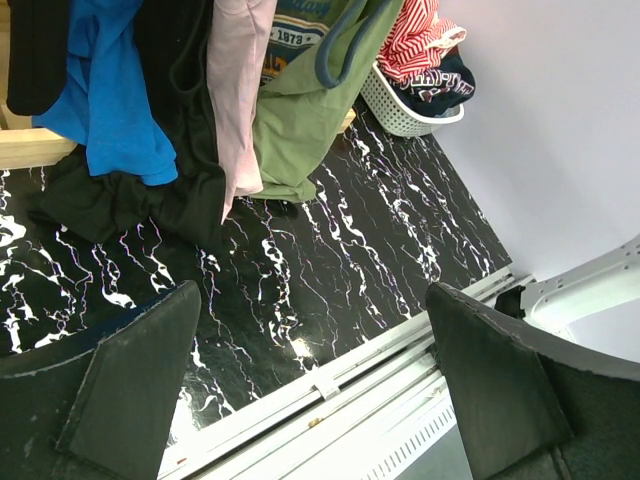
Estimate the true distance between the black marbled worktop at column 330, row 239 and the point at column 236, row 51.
33.3 centimeters.
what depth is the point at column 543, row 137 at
80.4 centimeters.
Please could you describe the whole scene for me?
A glossy black surface with white marbling fills much of the view, with blue, black, pink and green garments draped over a pale wooden edge at the top left. A light-coloured basket holding a red and white striped garment and a dark one sits near a plain pale wall. Two dark gripper fingers reach in from the bottom, and white rails run along the near edge of the surface.
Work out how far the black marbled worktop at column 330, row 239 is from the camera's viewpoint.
65.1 centimeters.
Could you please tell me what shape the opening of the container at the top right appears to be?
Rounded, like an oval
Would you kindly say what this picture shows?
Clothes in several colours hang over a wooden edge above a shiny black surface with white veins, with a basket of clothing nearby and two dark gripper fingers in the foreground.
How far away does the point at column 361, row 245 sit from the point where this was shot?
68.0 centimeters.
